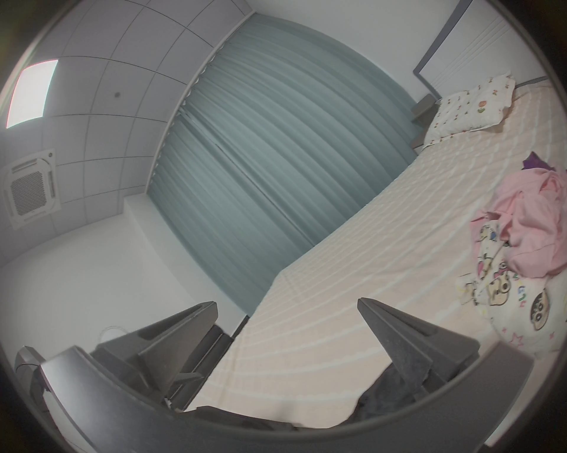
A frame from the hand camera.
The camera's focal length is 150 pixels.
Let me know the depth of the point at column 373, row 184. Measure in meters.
Around 1.21m.

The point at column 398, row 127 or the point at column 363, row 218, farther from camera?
The point at column 398, row 127 is the farther one.

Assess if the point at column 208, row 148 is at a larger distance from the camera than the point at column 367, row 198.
Yes.

